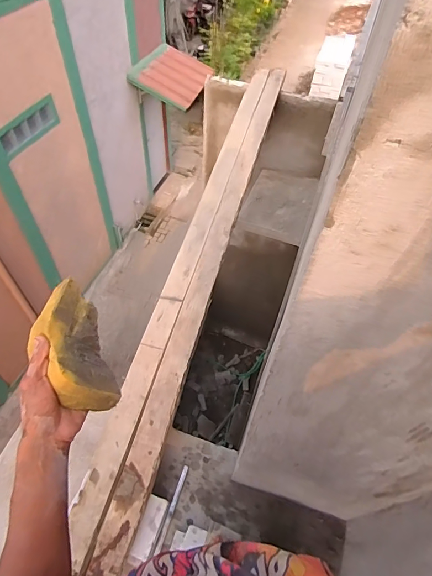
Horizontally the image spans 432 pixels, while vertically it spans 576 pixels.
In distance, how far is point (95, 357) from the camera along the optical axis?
461 mm

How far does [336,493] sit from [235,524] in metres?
0.526

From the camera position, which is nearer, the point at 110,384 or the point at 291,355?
the point at 110,384

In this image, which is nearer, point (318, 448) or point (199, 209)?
point (318, 448)

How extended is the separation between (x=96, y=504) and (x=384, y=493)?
1.023 metres

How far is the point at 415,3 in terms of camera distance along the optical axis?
0.901 feet

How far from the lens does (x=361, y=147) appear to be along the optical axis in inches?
14.46

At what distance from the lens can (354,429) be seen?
87.8cm

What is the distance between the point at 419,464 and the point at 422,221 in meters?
0.759

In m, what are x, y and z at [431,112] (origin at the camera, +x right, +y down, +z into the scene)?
(0.190, -0.155, 0.326)

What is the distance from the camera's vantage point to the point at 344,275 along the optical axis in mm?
504

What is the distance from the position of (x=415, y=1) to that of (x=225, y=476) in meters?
1.789

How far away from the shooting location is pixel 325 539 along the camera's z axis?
4.963ft

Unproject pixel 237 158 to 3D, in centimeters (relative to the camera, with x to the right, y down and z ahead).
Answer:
(14.5, -88.4, 251.9)

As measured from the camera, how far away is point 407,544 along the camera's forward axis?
1.014 m

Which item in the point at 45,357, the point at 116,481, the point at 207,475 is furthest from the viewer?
the point at 207,475

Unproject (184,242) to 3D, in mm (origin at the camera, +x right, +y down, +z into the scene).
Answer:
(-176, -255, 2086)

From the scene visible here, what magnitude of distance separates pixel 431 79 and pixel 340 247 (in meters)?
0.205

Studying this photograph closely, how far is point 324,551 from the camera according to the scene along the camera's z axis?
1497 millimetres

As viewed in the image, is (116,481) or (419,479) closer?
(419,479)

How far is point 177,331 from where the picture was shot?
69.37 inches

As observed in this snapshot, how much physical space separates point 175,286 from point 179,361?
415 millimetres

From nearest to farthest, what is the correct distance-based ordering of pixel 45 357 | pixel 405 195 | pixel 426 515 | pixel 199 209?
pixel 405 195 < pixel 45 357 < pixel 426 515 < pixel 199 209
